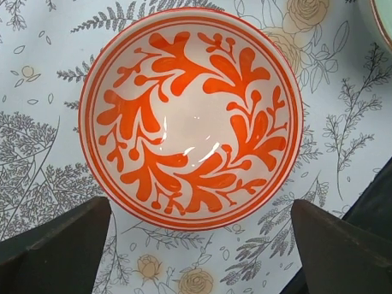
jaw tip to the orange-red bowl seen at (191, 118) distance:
8.1 cm
